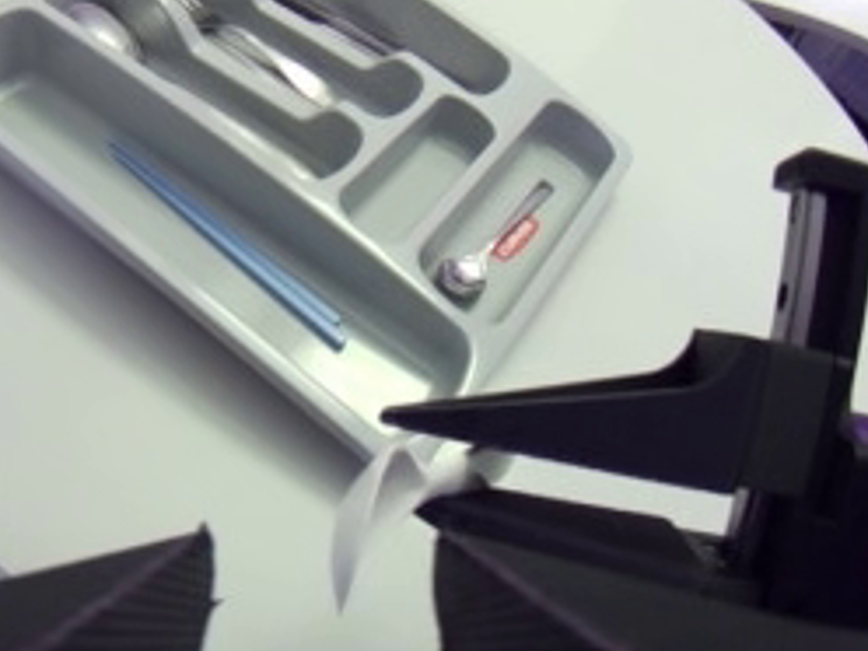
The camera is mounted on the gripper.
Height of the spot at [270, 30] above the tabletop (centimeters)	1.7
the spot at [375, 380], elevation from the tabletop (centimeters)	0.0
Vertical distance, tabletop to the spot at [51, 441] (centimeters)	0.0
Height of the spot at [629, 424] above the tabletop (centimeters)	23.8
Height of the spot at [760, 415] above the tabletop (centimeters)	25.2
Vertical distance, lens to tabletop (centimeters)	36.3
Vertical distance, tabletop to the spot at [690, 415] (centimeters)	24.6
